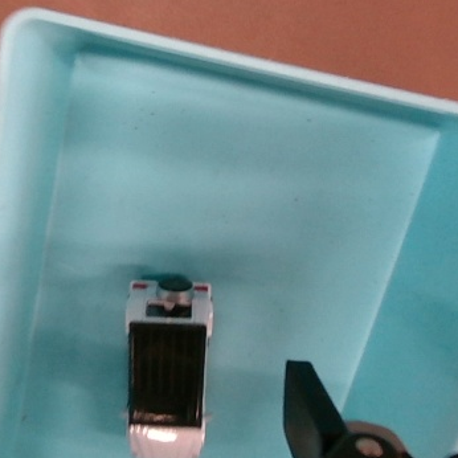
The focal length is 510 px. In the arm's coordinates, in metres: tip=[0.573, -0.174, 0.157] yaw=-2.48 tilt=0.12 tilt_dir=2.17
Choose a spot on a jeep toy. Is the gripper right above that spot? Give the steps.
Jeep toy: pixel (170, 368)
Going straight down, the gripper lands at: (154, 224)
Gap right in the picture ≈ 0.009 m
Gap up in the picture ≈ -0.064 m
Picture right, in the arm's axes = (cos(yaw), sin(yaw)) = (cos(-2.48), sin(-2.48)) = (-0.789, -0.614)
Picture up, in the arm's axes = (-sin(yaw), cos(yaw)) = (0.614, -0.789)
Move = gap right · picture right + gap up · picture up = 0.009 · (-0.789, -0.614) + (-0.064) · (0.614, -0.789) = (-0.046, 0.045) m
New position = tip + move = (0.573, -0.174) + (-0.046, 0.045) = (0.527, -0.129) m
Length of the move = √((-0.046)² + 0.045²) = 0.064 m
Lined up (within 0.02 m)? 0.064 ≥ 0.02, so no
